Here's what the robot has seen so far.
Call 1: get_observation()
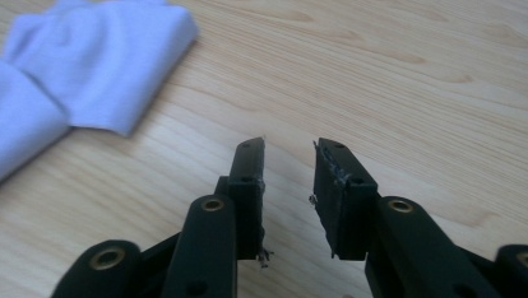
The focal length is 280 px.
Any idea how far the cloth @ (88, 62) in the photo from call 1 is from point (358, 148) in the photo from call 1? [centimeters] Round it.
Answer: 15
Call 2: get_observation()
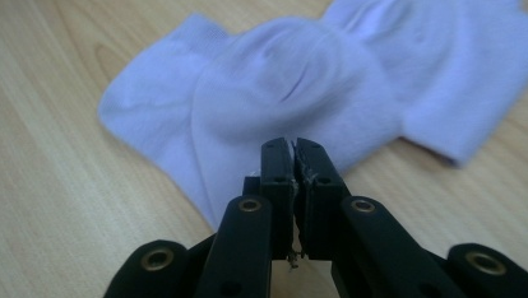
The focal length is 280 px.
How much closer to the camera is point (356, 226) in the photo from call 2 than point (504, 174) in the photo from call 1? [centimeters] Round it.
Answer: 9
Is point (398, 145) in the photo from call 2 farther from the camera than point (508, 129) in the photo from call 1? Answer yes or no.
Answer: no
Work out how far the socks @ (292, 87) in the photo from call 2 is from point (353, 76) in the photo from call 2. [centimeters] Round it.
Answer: 2
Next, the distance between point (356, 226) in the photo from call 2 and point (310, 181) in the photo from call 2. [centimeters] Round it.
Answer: 2
